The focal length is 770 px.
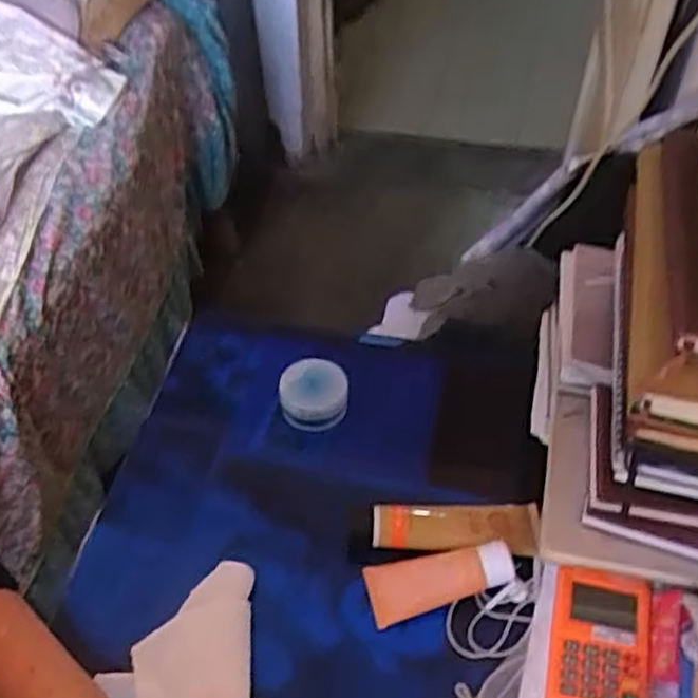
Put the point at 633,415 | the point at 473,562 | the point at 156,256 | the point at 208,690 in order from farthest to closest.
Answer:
1. the point at 156,256
2. the point at 473,562
3. the point at 208,690
4. the point at 633,415

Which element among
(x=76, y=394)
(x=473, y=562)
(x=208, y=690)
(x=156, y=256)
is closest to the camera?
(x=208, y=690)

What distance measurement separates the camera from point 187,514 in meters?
0.682

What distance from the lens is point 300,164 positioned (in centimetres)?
256.9

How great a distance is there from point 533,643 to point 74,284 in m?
1.084

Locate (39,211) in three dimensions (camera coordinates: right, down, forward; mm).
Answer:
(-564, -239, 1425)

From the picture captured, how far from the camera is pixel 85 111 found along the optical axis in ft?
5.125

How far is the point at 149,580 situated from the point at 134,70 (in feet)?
4.431

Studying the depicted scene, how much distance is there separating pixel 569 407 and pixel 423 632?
22.3 centimetres

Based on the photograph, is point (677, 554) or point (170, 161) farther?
point (170, 161)

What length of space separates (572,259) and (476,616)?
13.47 inches

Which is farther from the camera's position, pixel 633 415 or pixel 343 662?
pixel 343 662

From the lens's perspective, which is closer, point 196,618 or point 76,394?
point 196,618

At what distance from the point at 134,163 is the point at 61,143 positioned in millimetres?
148

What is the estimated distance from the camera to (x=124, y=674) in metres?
0.549

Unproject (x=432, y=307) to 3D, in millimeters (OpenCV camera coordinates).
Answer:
(140, -61, 1378)

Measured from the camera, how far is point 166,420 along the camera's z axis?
30.77 inches

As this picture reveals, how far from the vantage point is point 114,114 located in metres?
1.581

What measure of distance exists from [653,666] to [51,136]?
1.401 meters

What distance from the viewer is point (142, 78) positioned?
1.707 metres

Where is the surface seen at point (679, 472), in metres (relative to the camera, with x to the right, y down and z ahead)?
(0.216, 0.084, 0.516)

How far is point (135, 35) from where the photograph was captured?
5.559 feet

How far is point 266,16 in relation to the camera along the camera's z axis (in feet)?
7.460
